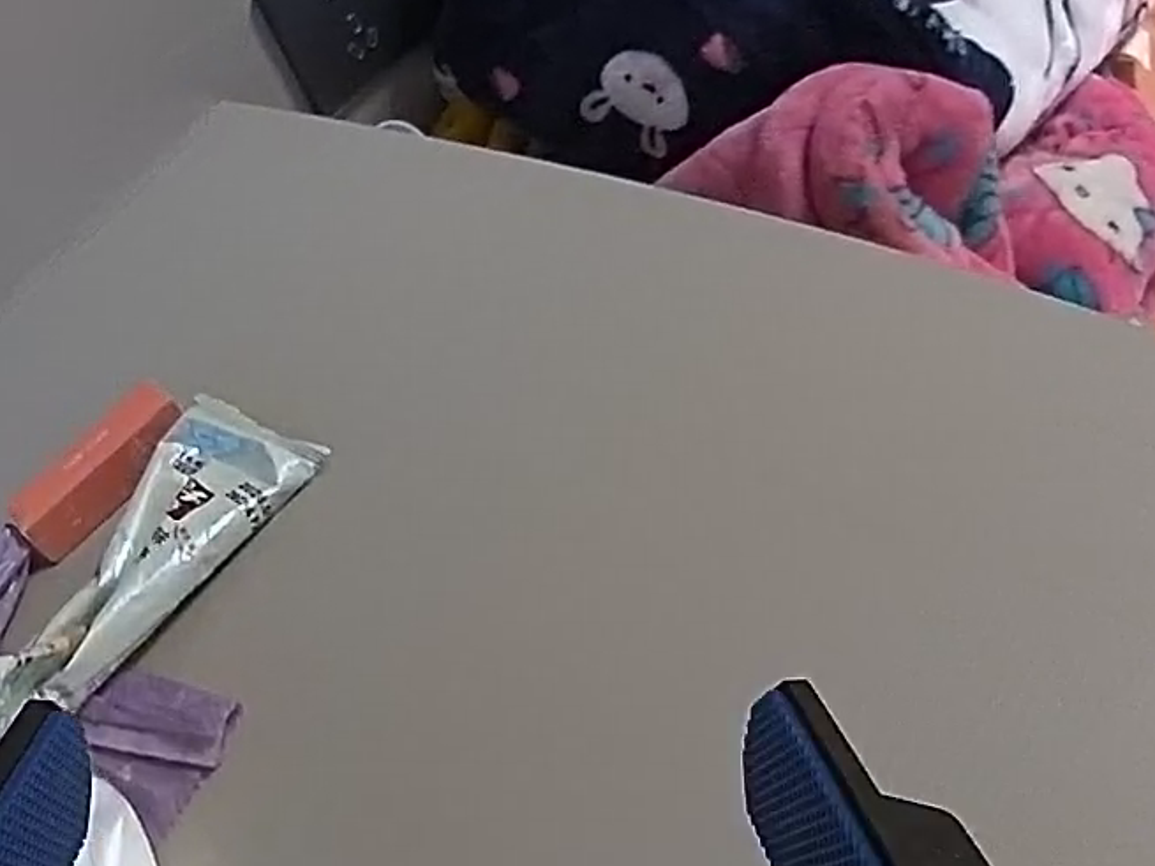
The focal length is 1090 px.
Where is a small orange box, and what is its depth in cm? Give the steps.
Location: (87, 482)
Opposite edges: (27, 539), (175, 401)
Apparent size = √((175 - 27)² + (539 - 401)²) = 202 px
Physical size ≈ 6.6 cm
Depth = focal length × physical size / apparent size = 1090 × 6.6 / 202 = 35.6 cm
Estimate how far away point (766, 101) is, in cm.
43.3
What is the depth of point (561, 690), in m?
0.24
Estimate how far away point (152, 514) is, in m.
0.31
